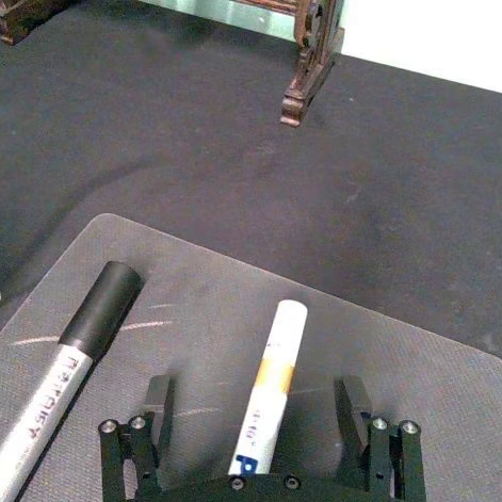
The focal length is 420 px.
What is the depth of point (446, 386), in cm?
18.7
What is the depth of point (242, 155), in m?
0.272
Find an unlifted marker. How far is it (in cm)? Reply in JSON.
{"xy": [273, 357], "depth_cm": 18.1}
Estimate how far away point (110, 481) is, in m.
0.121
